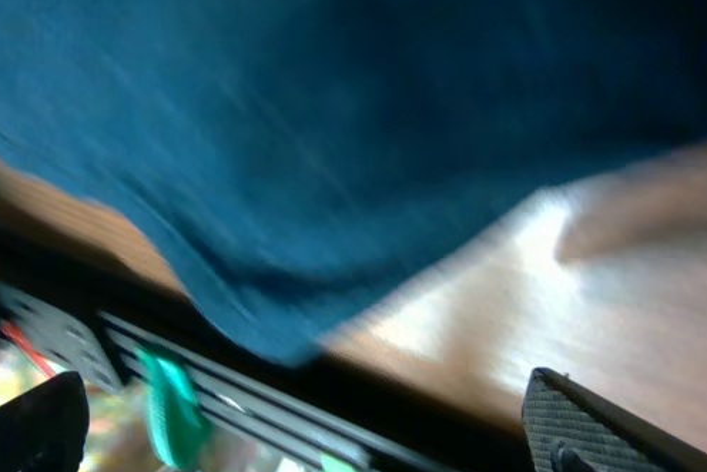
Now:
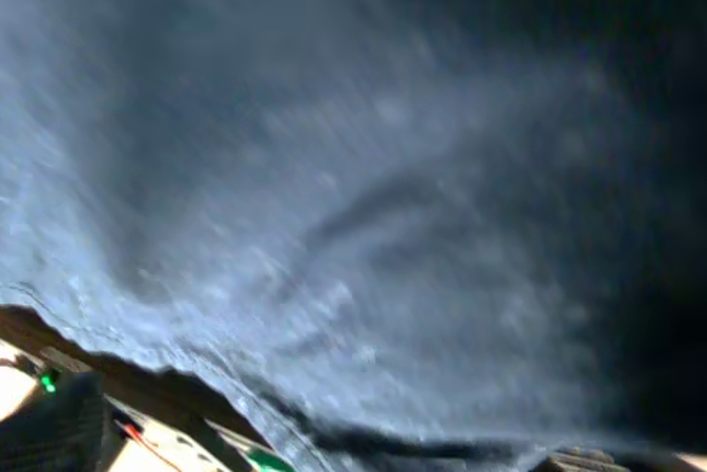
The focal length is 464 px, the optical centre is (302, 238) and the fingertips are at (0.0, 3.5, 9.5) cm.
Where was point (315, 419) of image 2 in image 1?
[233, 263]
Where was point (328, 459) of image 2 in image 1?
[238, 293]
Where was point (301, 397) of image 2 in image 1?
[224, 239]
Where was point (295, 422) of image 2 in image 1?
[214, 266]
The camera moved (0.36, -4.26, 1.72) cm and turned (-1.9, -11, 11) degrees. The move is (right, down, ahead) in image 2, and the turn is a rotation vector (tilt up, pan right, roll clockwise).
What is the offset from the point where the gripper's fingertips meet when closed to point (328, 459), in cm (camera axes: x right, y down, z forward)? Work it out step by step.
In image 1: (238, 293)
Lens distortion: small
Corrected for the turn = (238, 293) rotated by (1.9, 11, -11) degrees = (337, 280)
Parallax in y = 280 − 459 = -179 px
Pixels from centre = 280 − 238 = 42 px
Depth = (focal length × move down − pixels from centre × move ahead) / parallax = (464 × (-4.26) − 42 × 1.72) / (-179) = (-1976.64 − 72.24) / (-179) = -2048.88 / (-179) = 11.4 cm
Right of the camera = (x − centre x) × depth / focal length = (328 − 302) × 11.4 / 464 = 0.6 cm
Down from the camera = (y − centre y) × depth / focal length = (459 − 238) × 11.4 / 464 = 5.4 cm
From the fingertips = (right, down, depth) − fingertips = (0.6, 5.4, 11.4) − (0.0, 3.5, 9.5) = (0.6, 1.9, 1.9) cm
If I closed now, would that point be between the fingertips? no
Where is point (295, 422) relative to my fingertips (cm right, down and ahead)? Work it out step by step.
In image 1: (214, 266)
Lens distortion: small
Corrected for the turn = (214, 266) rotated by (1.9, 11, -11) degrees = (309, 258)
Parallax in y = 258 − 422 = -164 px
Pixels from centre = 258 − 238 = 20 px
Depth = (focal length × move down − pixels from centre × move ahead) / parallax = (464 × (-4.26) − 20 × 1.72) / (-164) = (-1976.64 − 34.4) / (-164) = -2011.04 / (-164) = 12.3 cm
Right of the camera = (x − centre x) × depth / focal length = (295 − 302) × 12.3 / 464 = -0.2 cm
Down from the camera = (y − centre y) × depth / focal length = (422 − 238) × 12.3 / 464 = 4.9 cm
From the fingertips = (right, down, depth) − fingertips = (-0.2, 4.9, 12.3) − (0.0, 3.5, 9.5) = (-0.2, 1.4, 2.8) cm
If I closed now, would that point be between the fingertips? no
